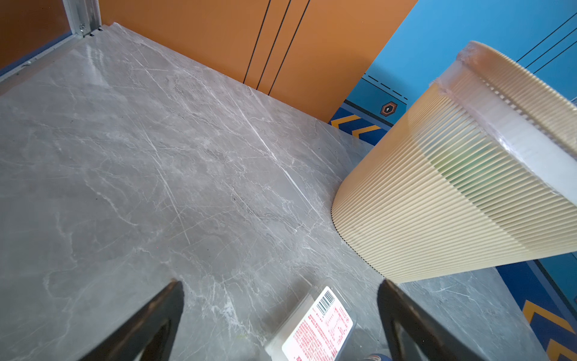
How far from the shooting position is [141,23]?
446 millimetres

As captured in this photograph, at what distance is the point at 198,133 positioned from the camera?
1.215 feet

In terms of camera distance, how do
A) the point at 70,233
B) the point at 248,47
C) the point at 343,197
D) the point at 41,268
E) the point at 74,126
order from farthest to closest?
the point at 248,47 → the point at 343,197 → the point at 74,126 → the point at 70,233 → the point at 41,268

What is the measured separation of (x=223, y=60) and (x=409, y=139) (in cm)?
44.9

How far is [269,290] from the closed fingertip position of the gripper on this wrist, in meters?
0.20

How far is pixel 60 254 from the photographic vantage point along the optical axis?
0.21m

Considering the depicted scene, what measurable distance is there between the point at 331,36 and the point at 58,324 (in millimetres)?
599

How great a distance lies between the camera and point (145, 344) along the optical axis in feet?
0.23

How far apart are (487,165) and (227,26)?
0.51 m

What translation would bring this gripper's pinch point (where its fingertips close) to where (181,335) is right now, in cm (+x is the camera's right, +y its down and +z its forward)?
(-10.4, 10.5, 11.8)

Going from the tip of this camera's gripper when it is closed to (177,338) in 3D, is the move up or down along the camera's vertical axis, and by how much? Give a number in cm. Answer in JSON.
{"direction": "down", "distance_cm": 10.6}

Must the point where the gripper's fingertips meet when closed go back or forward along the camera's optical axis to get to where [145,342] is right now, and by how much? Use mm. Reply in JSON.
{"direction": "back", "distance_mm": 23}

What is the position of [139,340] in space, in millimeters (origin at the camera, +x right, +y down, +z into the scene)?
(-48, 51, 68)

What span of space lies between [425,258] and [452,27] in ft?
1.57

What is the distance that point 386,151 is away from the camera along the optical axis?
1.048ft

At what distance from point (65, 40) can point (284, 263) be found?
0.59 m

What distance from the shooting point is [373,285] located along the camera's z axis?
14.14 inches

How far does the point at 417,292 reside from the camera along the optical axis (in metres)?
0.40

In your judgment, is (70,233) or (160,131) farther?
(160,131)

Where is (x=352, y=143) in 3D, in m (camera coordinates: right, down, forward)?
(0.218, -0.095, 0.615)

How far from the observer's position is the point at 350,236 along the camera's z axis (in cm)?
36.9

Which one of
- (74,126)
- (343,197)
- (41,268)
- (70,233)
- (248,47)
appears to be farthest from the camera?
(248,47)

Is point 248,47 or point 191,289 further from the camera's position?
point 248,47

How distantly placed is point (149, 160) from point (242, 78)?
33.3cm

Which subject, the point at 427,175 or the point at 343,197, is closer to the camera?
the point at 427,175

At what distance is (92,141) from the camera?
28.0 centimetres

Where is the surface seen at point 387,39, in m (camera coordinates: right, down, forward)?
(0.247, -0.298, 0.467)
